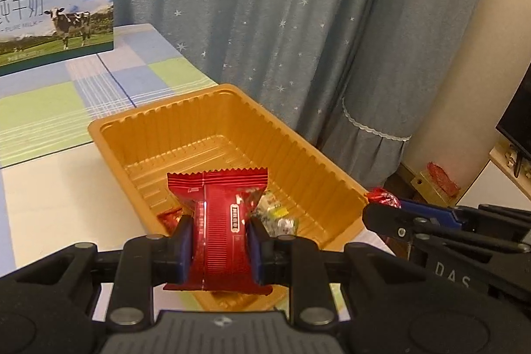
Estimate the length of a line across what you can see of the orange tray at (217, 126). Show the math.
Real span ≈ 26.6 cm
Edge pixels: (99, 150), (344, 172)
Apparent span = √((344 − 99)² + (172 − 150)²) = 246 px
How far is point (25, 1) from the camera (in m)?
0.464
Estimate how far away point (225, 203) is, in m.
0.142
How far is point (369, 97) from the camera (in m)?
1.206
